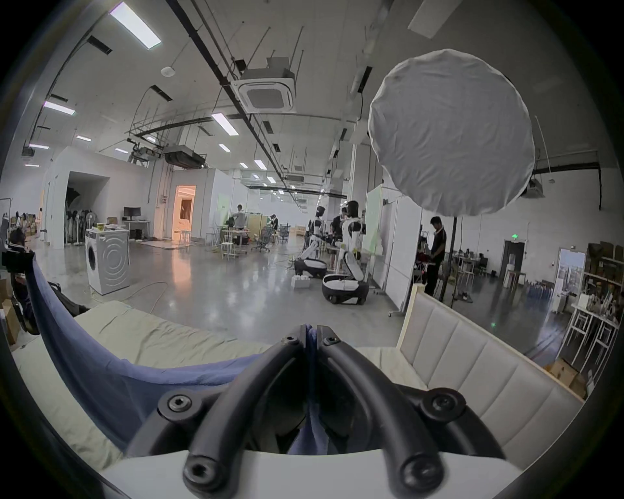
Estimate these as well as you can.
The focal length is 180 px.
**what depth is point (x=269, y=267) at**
4.48 metres

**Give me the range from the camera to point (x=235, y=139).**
5.88 metres

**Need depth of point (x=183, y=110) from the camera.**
3.74 metres

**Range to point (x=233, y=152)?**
6.59 metres

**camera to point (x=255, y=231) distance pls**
6.59 metres

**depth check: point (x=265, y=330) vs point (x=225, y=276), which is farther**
Point (x=225, y=276)

